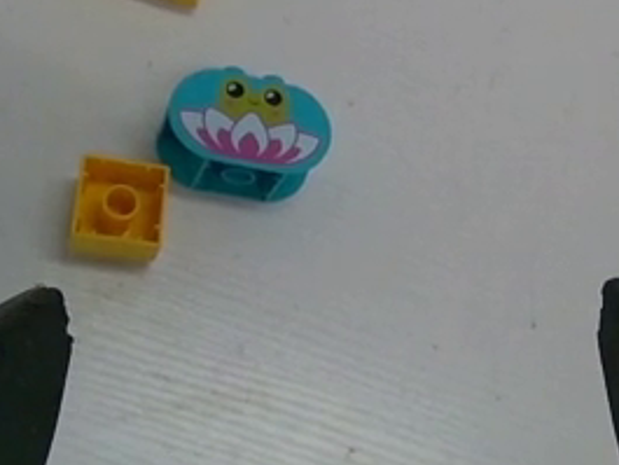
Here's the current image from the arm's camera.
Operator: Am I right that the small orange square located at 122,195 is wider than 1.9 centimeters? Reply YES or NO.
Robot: YES.
